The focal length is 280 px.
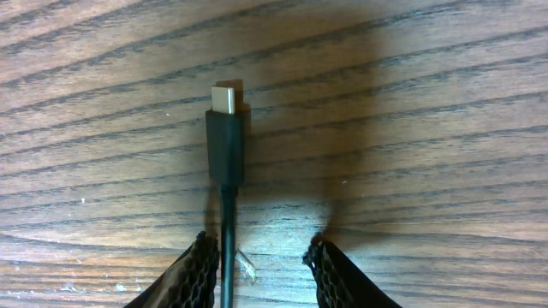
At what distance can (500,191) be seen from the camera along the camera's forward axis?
0.08 metres

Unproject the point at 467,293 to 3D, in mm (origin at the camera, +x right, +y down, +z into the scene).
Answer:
(69, 50, 96)

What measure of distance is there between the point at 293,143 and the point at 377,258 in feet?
0.17

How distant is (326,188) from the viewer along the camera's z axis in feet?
0.29

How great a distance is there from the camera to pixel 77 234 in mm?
108

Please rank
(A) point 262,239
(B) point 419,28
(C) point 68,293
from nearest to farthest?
(B) point 419,28, (A) point 262,239, (C) point 68,293

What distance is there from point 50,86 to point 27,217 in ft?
0.19

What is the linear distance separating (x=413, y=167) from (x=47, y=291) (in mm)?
159

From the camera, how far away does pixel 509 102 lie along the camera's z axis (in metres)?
0.07

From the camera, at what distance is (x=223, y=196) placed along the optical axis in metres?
0.09

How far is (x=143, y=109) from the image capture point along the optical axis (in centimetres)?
8.5

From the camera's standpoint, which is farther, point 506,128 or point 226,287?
point 226,287

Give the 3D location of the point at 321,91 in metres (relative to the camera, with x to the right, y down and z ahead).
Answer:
(0.014, -0.017, 0.077)

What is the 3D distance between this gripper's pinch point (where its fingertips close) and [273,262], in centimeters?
0.8

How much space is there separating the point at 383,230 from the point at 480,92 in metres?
0.05

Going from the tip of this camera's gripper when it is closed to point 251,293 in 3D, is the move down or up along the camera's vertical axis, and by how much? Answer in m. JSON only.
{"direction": "down", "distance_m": 0.021}

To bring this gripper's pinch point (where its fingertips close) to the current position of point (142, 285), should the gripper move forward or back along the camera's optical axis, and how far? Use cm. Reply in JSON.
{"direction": "forward", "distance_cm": 1.9}

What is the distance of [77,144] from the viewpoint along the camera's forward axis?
0.09m

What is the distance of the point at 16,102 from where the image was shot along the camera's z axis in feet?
0.29

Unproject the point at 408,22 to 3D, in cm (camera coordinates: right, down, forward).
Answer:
(3.4, -3.2, 6.9)

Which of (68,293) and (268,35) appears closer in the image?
(268,35)

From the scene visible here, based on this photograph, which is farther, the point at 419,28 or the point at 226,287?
the point at 226,287

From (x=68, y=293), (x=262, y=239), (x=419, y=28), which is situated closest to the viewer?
(x=419, y=28)

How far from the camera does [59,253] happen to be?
113 millimetres

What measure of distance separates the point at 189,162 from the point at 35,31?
0.06 metres

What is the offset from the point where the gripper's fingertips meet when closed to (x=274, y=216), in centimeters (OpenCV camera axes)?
(0.1, -1.3, -0.1)

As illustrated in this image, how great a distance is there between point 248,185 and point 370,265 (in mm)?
51
